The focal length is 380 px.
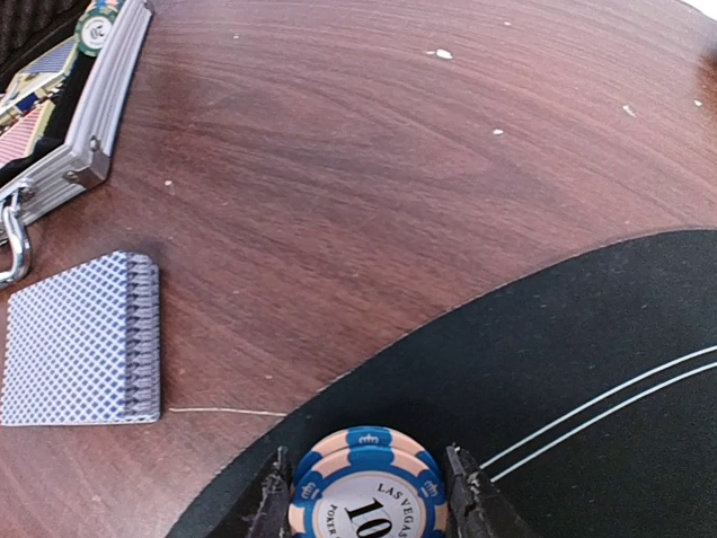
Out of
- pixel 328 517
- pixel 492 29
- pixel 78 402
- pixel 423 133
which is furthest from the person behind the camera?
pixel 492 29

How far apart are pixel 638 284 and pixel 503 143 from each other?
7.3 centimetres

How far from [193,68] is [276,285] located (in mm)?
156

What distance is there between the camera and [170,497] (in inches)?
4.15

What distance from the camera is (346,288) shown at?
12.4 centimetres

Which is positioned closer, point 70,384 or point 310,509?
point 310,509

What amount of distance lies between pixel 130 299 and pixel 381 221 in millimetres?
95

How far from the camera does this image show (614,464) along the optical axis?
8.6 centimetres

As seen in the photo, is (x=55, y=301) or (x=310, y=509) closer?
(x=310, y=509)

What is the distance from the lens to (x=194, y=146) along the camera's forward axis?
0.534 feet

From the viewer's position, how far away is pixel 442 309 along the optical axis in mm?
116

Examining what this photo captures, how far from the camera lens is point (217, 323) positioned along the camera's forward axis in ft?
0.417

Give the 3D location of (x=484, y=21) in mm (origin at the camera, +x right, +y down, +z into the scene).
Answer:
(67, -132, 167)

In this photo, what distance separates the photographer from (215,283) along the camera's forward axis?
0.133 m

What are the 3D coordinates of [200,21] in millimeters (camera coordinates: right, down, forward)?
(-113, -174, 216)

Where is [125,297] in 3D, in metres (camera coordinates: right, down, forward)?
(-0.083, 0.010, 0.119)

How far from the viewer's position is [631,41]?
150 mm

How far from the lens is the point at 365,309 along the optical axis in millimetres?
120

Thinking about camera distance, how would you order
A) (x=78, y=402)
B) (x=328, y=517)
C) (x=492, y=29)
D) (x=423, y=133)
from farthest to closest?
(x=492, y=29) > (x=423, y=133) > (x=78, y=402) > (x=328, y=517)

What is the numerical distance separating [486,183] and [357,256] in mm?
53

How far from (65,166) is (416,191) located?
0.168 m

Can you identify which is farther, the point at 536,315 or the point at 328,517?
the point at 536,315

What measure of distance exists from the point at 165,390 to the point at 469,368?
10.4 cm
